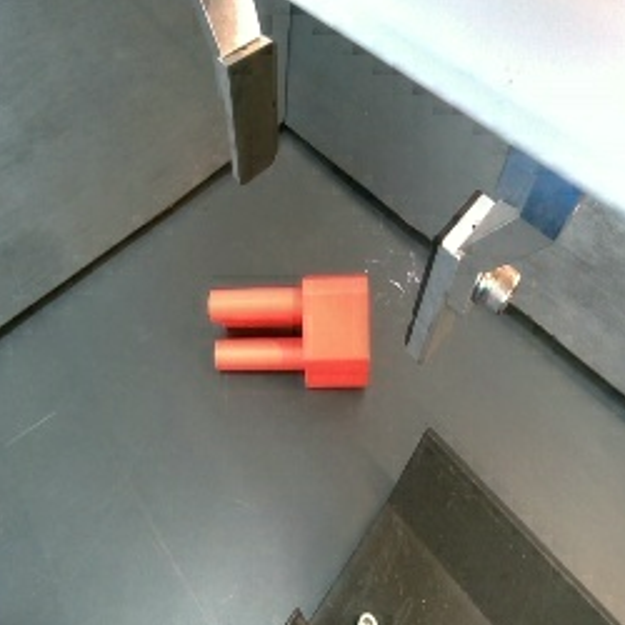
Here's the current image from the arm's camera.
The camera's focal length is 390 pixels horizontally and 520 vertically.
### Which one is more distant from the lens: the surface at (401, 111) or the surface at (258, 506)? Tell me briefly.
Probably the surface at (401, 111).

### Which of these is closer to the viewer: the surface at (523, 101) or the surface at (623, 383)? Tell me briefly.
Going with the surface at (523, 101).

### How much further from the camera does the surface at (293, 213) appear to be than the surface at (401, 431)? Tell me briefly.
It's 0.093m farther away.

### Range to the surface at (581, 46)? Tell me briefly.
About 0.058m from the camera.

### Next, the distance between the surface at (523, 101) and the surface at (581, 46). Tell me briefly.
Just about 0.008m.

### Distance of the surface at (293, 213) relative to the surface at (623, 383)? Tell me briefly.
Somewhere around 0.254m.

